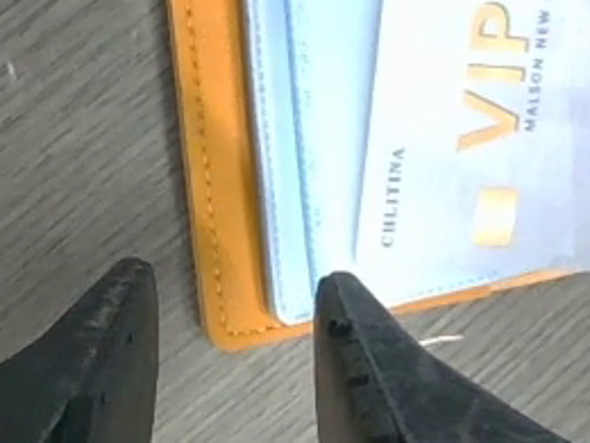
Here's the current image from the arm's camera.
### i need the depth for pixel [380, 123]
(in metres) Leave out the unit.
0.172

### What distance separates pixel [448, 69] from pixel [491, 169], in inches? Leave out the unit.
0.8

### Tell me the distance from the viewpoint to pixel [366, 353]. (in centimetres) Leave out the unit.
10.5

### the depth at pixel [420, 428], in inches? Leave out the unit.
3.3

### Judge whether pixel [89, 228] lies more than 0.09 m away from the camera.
yes

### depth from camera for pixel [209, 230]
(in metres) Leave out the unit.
0.174

